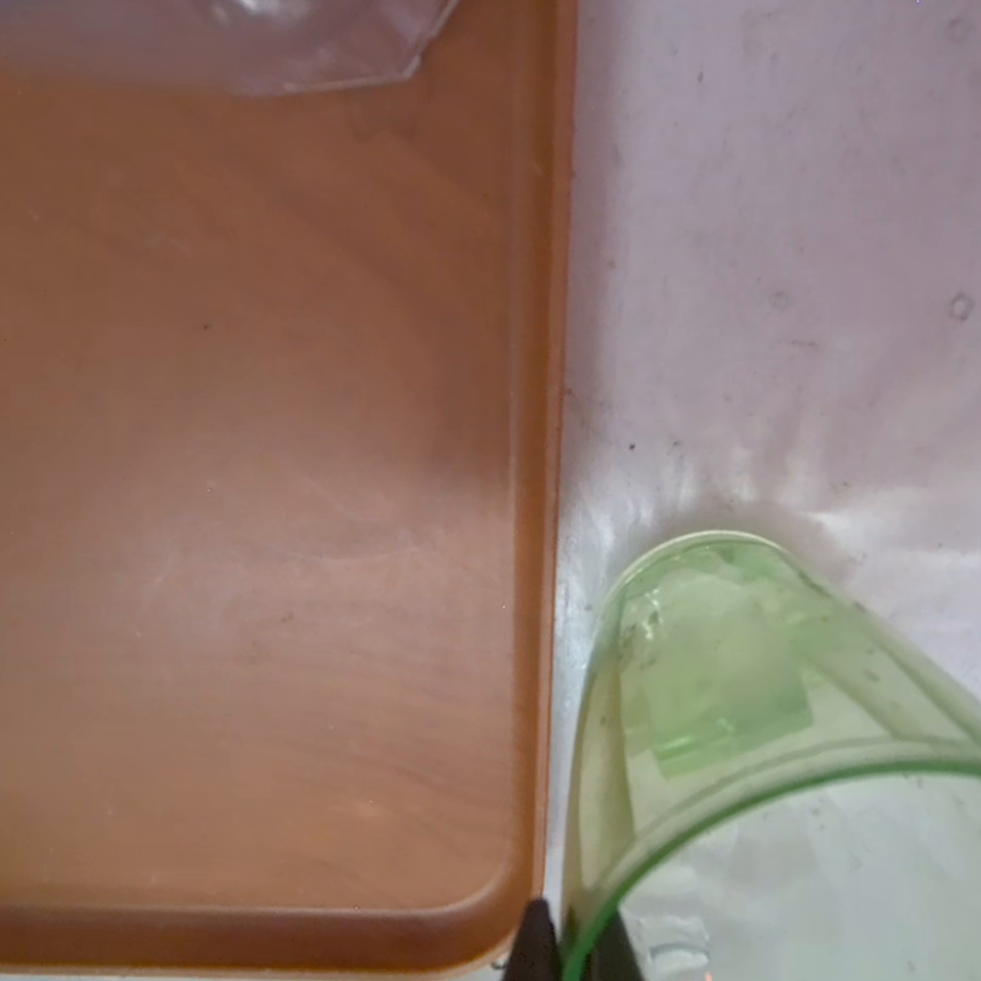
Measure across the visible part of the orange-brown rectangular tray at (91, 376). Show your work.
Real size ~ 19.2 cm
Opposite edges: (96, 83), (96, 966)
Size in pixels = 966 - 83 = 883 px
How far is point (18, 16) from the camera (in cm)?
10.7
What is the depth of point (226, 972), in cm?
17.8
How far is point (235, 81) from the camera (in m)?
0.110
